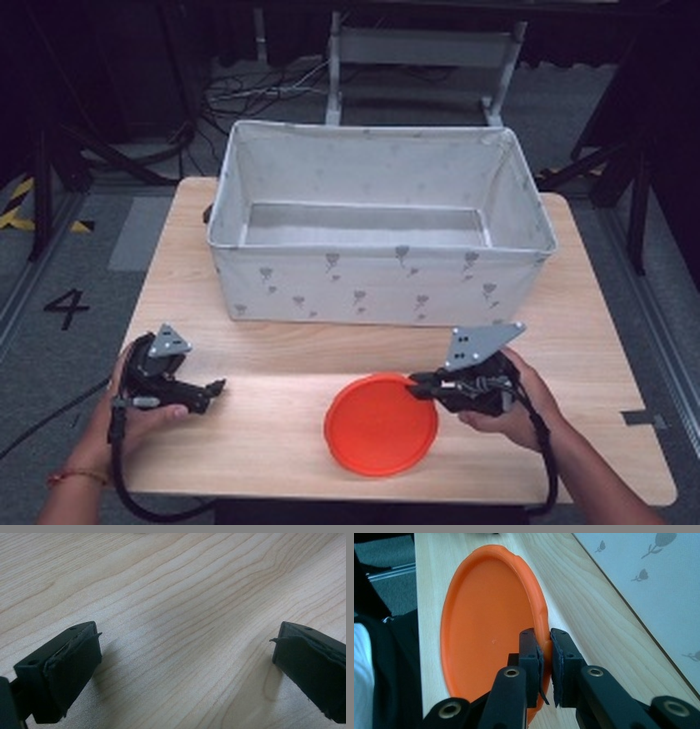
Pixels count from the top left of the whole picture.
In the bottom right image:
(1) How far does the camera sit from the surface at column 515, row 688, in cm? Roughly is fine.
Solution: 6 centimetres
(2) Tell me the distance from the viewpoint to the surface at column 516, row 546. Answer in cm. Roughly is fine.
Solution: 30 centimetres
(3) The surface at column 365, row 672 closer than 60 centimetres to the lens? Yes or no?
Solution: Yes
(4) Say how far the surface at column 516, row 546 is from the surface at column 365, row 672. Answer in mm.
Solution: 283 millimetres
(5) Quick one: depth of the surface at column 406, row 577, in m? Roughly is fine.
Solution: 1.05 metres
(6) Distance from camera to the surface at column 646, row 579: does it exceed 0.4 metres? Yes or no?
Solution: No
